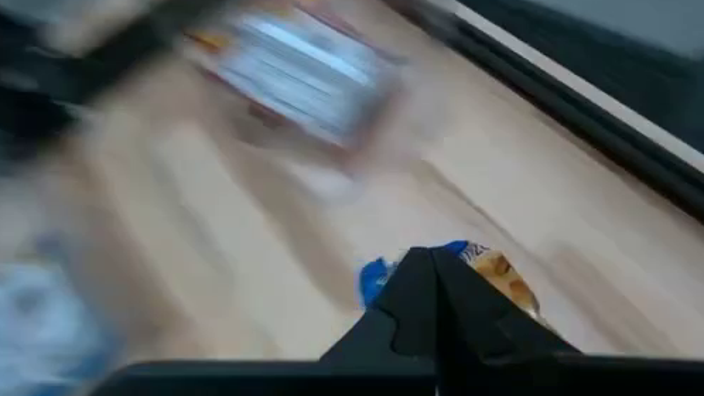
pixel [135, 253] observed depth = 40.2 cm
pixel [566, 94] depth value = 34.2 cm
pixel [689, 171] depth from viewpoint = 28.9 cm
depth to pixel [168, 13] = 51.7 cm
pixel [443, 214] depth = 33.9 cm
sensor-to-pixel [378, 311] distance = 7.4 cm
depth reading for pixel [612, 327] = 27.1 cm
